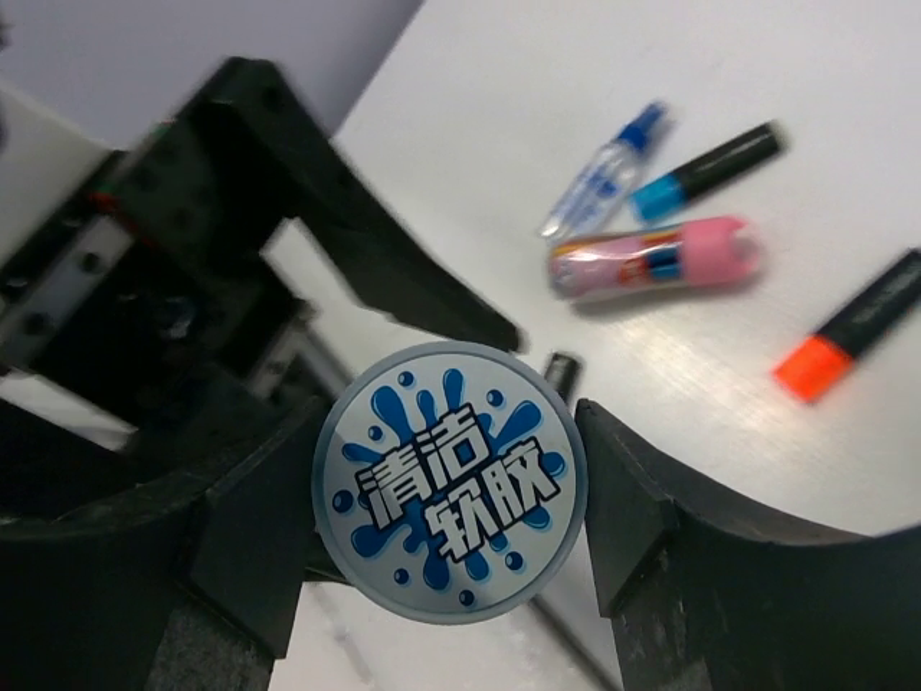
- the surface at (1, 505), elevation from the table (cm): 32.8
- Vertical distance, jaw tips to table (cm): 25.8
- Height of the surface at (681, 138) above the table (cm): 0.0
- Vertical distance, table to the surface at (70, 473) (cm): 31.7
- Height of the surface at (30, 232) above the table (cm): 33.4
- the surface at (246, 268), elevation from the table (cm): 27.9
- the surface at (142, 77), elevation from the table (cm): 17.8
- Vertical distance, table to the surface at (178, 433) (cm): 28.2
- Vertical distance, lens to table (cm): 38.1
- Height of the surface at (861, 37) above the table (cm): 0.0
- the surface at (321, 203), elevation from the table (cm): 27.6
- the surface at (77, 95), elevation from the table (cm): 21.4
